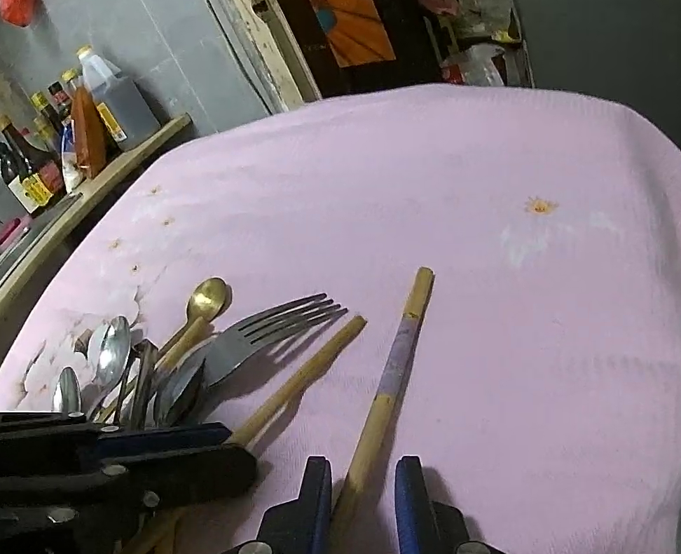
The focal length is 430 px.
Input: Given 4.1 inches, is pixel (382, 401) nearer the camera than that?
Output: No.
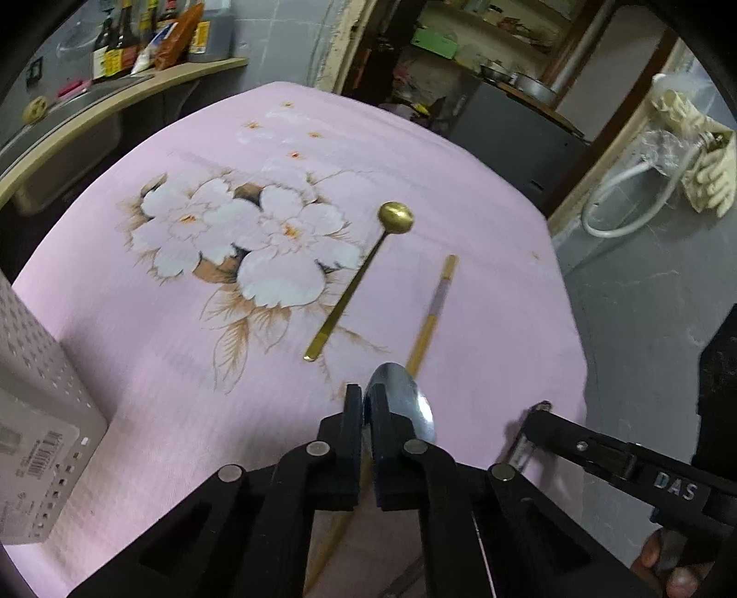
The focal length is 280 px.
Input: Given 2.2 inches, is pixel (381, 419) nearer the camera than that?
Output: No.
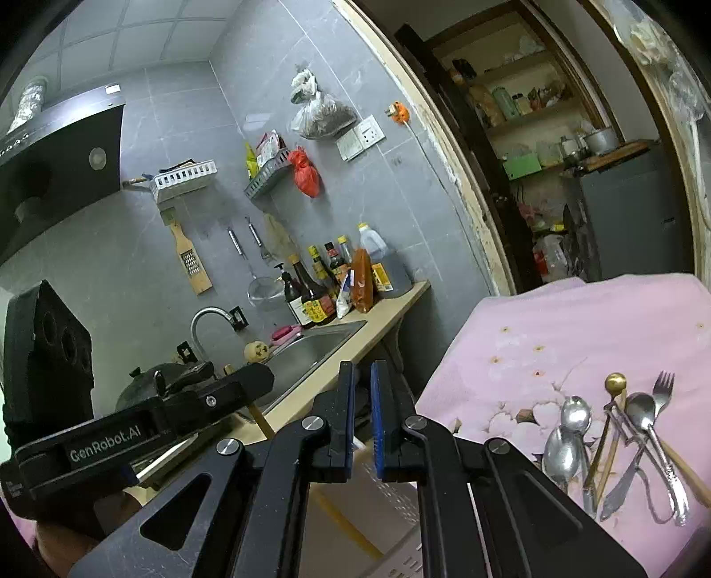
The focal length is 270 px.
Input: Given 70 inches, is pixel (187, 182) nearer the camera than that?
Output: Yes.
